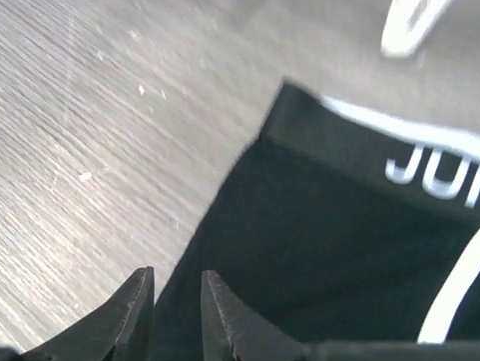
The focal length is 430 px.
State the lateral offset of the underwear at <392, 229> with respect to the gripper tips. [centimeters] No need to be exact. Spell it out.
ten centimetres to the right
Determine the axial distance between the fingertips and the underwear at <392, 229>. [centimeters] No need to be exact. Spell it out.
five centimetres
